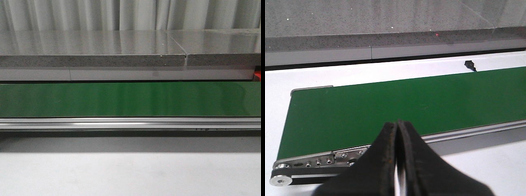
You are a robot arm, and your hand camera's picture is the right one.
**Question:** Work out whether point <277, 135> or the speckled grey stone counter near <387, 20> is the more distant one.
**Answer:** speckled grey stone counter near <387, 20>

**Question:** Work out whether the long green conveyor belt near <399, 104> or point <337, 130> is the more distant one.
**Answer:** long green conveyor belt near <399, 104>

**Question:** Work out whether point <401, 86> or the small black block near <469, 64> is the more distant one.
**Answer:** small black block near <469, 64>

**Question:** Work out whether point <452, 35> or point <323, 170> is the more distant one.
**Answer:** point <452, 35>

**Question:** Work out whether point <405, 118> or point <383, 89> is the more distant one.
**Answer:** point <383, 89>

